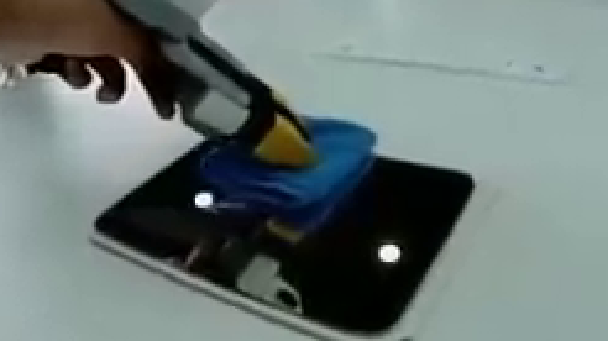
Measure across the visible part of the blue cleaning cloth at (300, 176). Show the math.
Real span ≈ 11.3 cm
Edge pixels: (217, 202), (373, 155)
Apparent span = √((373 - 217)² + (202 - 155)²) = 163 px
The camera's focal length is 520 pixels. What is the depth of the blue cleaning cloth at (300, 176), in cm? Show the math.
Depth = focal length × real span / apparent span = 520 × 11.3 / 163 = 36.0 cm
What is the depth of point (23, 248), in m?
0.34
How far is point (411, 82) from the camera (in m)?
0.52
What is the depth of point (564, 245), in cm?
27.5
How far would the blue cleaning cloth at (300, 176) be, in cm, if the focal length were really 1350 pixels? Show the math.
Depth = focal length × real span / apparent span = 1350 × 11.3 / 163 = 93.6 cm
